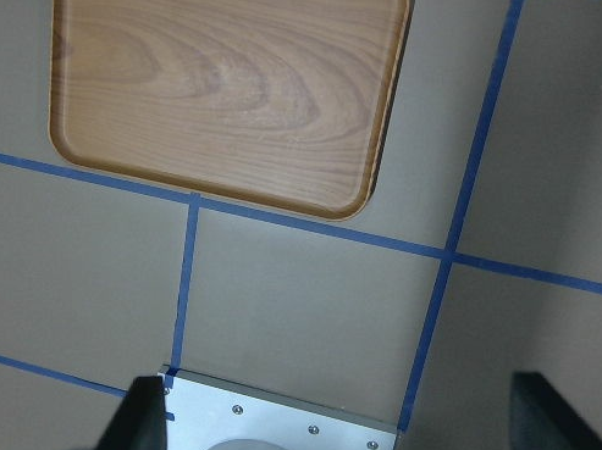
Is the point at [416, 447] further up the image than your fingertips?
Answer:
No.
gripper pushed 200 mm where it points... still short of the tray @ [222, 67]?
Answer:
Yes.
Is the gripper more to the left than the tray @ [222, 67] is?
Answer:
No.
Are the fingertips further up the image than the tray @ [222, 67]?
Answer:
No.
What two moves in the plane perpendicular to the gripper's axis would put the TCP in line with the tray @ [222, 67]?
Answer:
Left: 72 mm, up: 124 mm.
